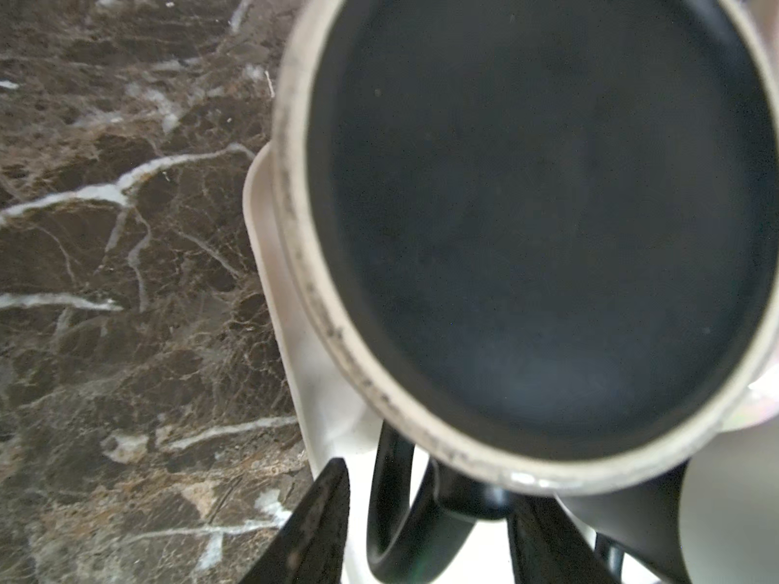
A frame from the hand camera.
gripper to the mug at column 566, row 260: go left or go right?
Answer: Right for the mug at column 566, row 260.
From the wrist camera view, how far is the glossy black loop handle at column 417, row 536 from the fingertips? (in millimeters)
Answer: Approximately 16 millimeters.
